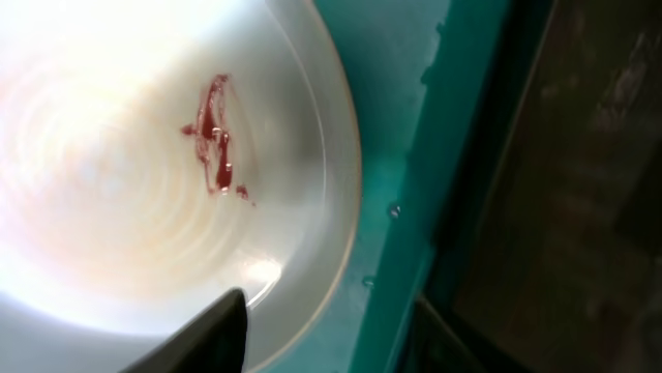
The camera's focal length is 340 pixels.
1. Would the hand remain short of the teal tray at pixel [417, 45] following a 0.06 metres forward move along its axis?
No.
2. What up/down adjustment of the end effector, in its own frame, centers it on the teal tray (meters)?
Up 0.067 metres.
3. Which way should the end effector shift to line up with the teal tray, left or right?
Right.
